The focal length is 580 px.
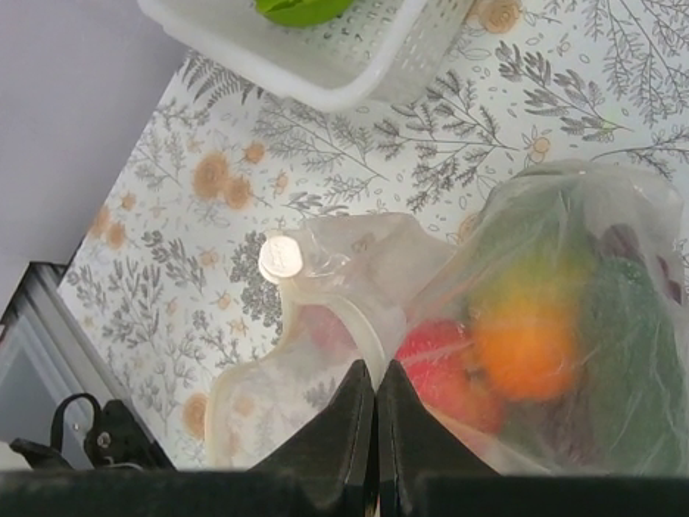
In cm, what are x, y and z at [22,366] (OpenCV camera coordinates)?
(-37.5, 12.6, 68.9)

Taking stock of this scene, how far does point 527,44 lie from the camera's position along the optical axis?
0.401 metres

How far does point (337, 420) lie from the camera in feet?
0.328

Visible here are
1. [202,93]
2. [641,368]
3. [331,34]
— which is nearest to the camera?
[641,368]

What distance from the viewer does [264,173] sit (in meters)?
0.519

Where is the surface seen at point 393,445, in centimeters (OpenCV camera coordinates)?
(0.8, 2.9, 8.8)

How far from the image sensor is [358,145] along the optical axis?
46.8 centimetres

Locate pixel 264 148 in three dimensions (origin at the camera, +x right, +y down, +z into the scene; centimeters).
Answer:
(-7.0, -9.7, 52.4)

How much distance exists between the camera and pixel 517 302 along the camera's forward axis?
27.8 cm

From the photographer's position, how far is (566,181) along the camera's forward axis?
348 millimetres

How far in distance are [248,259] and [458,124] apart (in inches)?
8.48

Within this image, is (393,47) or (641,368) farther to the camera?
(393,47)

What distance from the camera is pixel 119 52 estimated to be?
23.75 inches

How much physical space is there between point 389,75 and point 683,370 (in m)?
0.246

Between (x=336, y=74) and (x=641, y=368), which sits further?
(x=336, y=74)

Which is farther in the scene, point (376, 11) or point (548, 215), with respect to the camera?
point (376, 11)

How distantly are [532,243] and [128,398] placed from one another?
0.443 meters

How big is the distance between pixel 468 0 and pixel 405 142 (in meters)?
0.106

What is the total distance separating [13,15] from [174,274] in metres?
0.259

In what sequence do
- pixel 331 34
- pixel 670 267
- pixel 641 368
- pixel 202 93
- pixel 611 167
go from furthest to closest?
1. pixel 202 93
2. pixel 331 34
3. pixel 611 167
4. pixel 670 267
5. pixel 641 368

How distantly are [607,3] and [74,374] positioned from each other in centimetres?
60.3

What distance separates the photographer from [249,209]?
523 millimetres

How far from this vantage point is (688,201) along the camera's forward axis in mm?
330
